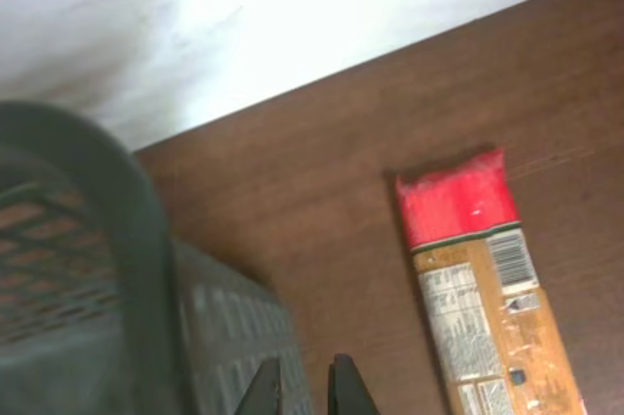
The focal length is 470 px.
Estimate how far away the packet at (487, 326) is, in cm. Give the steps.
Actual size ≈ 8.4 cm
Opposite edges: (436, 342), (549, 308)
Size in pixels = sqrt((549 - 436)^2 + (342 - 308)^2) = 118 px
Depth = focal length * actual size / size in pixels = 470 * 8.4 / 118 = 33.5 cm
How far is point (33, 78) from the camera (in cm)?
33.2
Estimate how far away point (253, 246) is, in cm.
42.0
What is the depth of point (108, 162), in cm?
14.6
